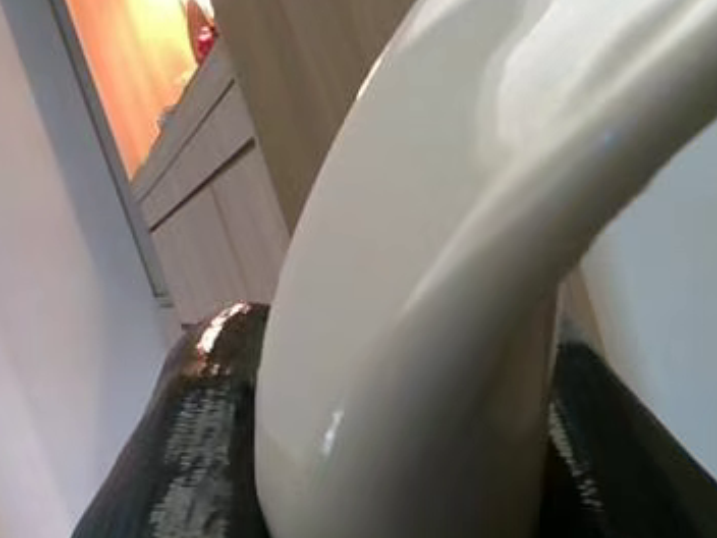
How far away does point (579, 522) sit from the point where this was shot?
(A) 3.8 centimetres
(B) 6.4 centimetres
(C) 1.3 centimetres
(D) 2.2 centimetres
B
How far away does point (245, 404) sit from the point where this was shot?
(A) 3.7 centimetres
(B) 6.8 centimetres
B
How far away does point (322, 512) sit from the point where this was shot?
(A) 18.7 centimetres
(B) 10.5 centimetres
(C) 33.3 centimetres
(D) 5.9 centimetres
D
How far away does point (269, 457) sit from the point where this was shot?
(A) 9.3 centimetres
(B) 14.1 centimetres
(C) 21.3 centimetres
(D) 6.2 centimetres
D
How far away does point (571, 188) sit from the point where this was shot?
(A) 3.1 centimetres
(B) 6.5 centimetres
B
How far away does point (133, 449) sit from the point where this was shot?
(A) 10.0 centimetres
(B) 6.8 centimetres
B
